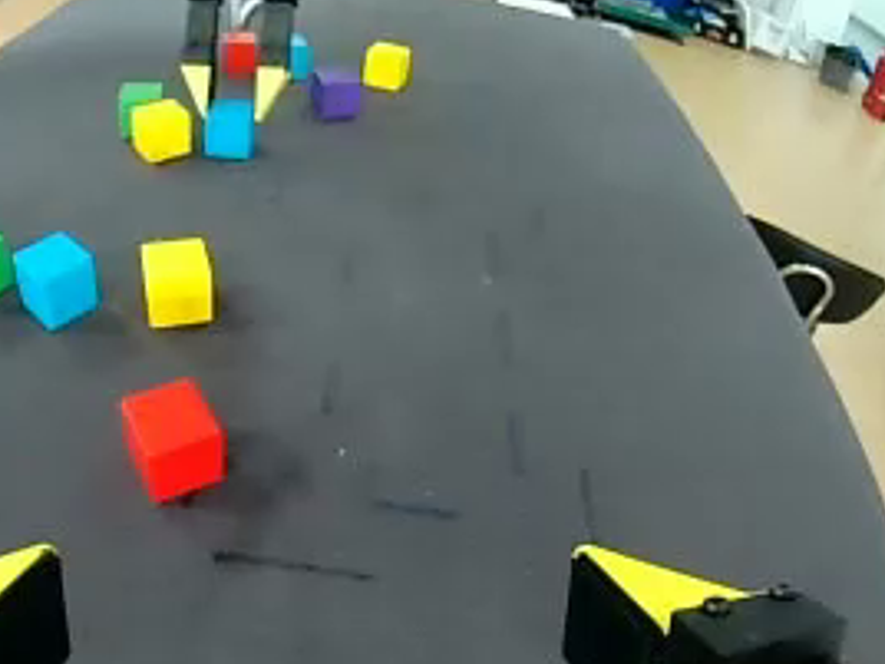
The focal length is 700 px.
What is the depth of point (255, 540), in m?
0.249
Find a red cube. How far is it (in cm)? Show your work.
Pixel: (176, 437)
Edge pixels: (158, 386), (192, 490)
Size in pixels = √((192 − 158)² + (490 − 386)²) = 109 px
True size ≈ 4.1 cm
Distance from the camera = focal length × true size / size in pixels = 700 × 4.1 / 109 = 26.3 cm
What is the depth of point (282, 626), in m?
0.224
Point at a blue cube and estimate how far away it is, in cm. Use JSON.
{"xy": [61, 289], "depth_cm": 31.0}
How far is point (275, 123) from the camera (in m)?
0.502
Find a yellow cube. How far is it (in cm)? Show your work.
Pixel: (176, 269)
Edge pixels: (175, 243), (182, 325)
Size in pixels = √((182 − 175)² + (325 − 243)²) = 82 px
True size ≈ 3.9 cm
Distance from the camera = focal length × true size / size in pixels = 700 × 3.9 / 82 = 33.3 cm
